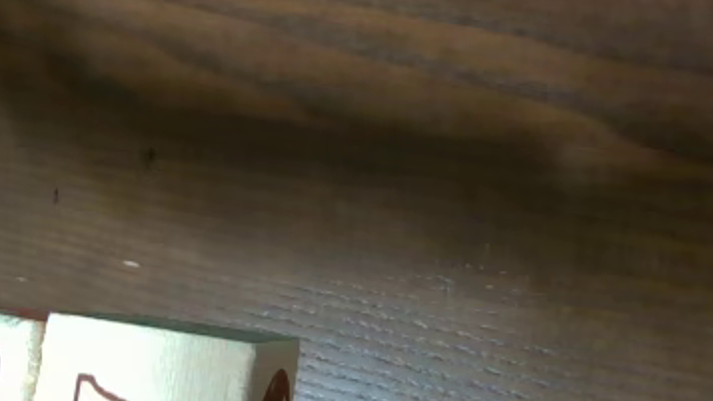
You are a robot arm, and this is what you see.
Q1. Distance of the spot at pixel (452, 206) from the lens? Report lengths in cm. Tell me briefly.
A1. The range from the camera to the spot at pixel (452, 206) is 17.8 cm.

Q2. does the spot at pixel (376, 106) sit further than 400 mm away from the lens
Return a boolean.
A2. False

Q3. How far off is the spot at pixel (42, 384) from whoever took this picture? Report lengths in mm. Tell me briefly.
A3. The camera is separated from the spot at pixel (42, 384) by 77 mm.

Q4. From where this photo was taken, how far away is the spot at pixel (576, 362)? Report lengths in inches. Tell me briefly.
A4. The range from the camera to the spot at pixel (576, 362) is 6.5 in.

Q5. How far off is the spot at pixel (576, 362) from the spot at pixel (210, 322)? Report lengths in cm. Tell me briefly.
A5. The distance from the spot at pixel (210, 322) to the spot at pixel (576, 362) is 10.2 cm.

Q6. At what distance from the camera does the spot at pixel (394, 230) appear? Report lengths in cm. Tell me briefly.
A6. Measured from the camera, the spot at pixel (394, 230) is 18.1 cm away.

